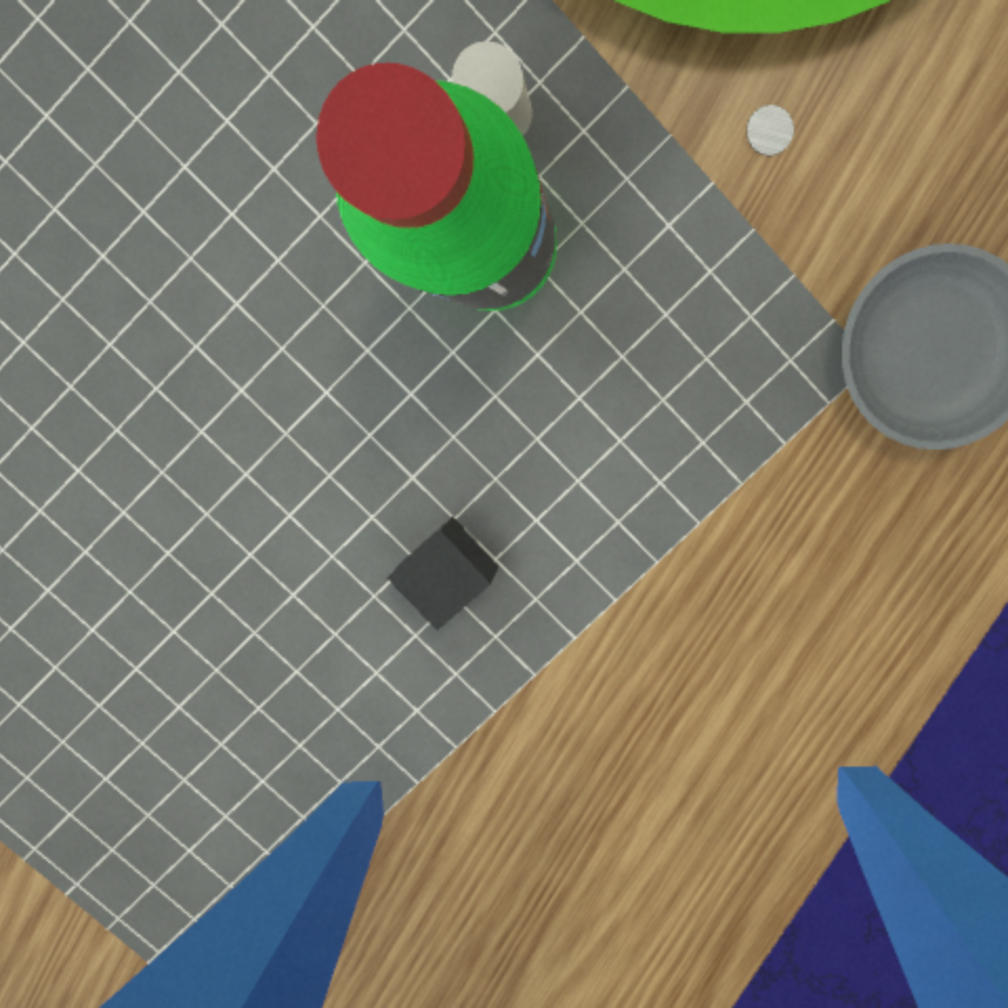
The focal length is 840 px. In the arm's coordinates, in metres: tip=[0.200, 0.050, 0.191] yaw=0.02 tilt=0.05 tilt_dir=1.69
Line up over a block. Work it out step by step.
Block: at (444, 574)
Where the gripper would land: (602, 500)
Offset right in the image ~ -0.061 m
Offset up in the image ~ -0.023 m
Image right, in the arm's axes = (cos(yaw), sin(yaw)) = (cos(0.02), sin(0.02)) = (1.000, 0.020)
Image up, in the arm's axes = (-sin(yaw), cos(yaw)) = (-0.020, 1.000)
Move = offset right * image right + offset up * image up = -0.061 * (1.000, 0.020) + (-0.023) * (-0.020, 1.000) = (-0.061, -0.024) m
Goal = tip + move = (0.200, 0.050) + (-0.061, -0.024) = (0.139, 0.026) m
Distance to move = sqrt((-0.061)**2 + (-0.024)**2) = 0.066 m
Lined up before the move (within 0.02 m)? 0.066 >= 0.02, so no
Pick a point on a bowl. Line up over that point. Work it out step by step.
Bowl: at (941, 347)
Where the gripper would land: (602, 500)
Offset right in the image ~ 0.135 m
Offset up in the image ~ 0.059 m
Image right, in the arm's axes = (cos(yaw), sin(yaw)) = (cos(0.02), sin(0.02)) = (1.000, 0.020)
Image up, in the arm's axes = (-sin(yaw), cos(yaw)) = (-0.020, 1.000)
Move = offset right * image right + offset up * image up = 0.135 * (1.000, 0.020) + 0.059 * (-0.020, 1.000) = (0.134, 0.062) m
Goal = tip + move = (0.200, 0.050) + (0.134, 0.062) = (0.334, 0.112) m
Distance to move = sqrt(0.134**2 + 0.062**2) = 0.148 m
Lined up before the move (within 0.02 m)? 0.148 >= 0.02, so no
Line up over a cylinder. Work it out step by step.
Cylinder: at (496, 78)
Where the gripper would land: (602, 500)
Offset right in the image ~ -0.032 m
Offset up in the image ~ 0.151 m
Image right, in the arm's axes = (cos(yaw), sin(yaw)) = (cos(0.02), sin(0.02)) = (1.000, 0.020)
Image up, in the arm's axes = (-sin(yaw), cos(yaw)) = (-0.020, 1.000)
Move = offset right * image right + offset up * image up = -0.032 * (1.000, 0.020) + 0.151 * (-0.020, 1.000) = (-0.035, 0.150) m
Goal = tip + move = (0.200, 0.050) + (-0.035, 0.150) = (0.165, 0.200) m
Distance to move = sqrt((-0.035)**2 + 0.150**2) = 0.154 m
Lined up before the move (within 0.02 m)? 0.154 >= 0.02, so no
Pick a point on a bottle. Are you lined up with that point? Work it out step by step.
Bottle: at (425, 173)
Where the gripper would land: (602, 500)
Offset right in the image ~ -0.035 m
Offset up in the image ~ 0.097 m
Image right, in the arm's axes = (cos(yaw), sin(yaw)) = (cos(0.02), sin(0.02)) = (1.000, 0.020)
Image up, in the arm's axes = (-sin(yaw), cos(yaw)) = (-0.020, 1.000)
Move = offset right * image right + offset up * image up = -0.035 * (1.000, 0.020) + 0.097 * (-0.020, 1.000) = (-0.037, 0.096) m
Goal = tip + move = (0.200, 0.050) + (-0.037, 0.096) = (0.163, 0.146) m
Distance to move = sqrt((-0.037)**2 + 0.096**2) = 0.103 m
Lined up (within 0.02 m)? 0.103 >= 0.02, so no
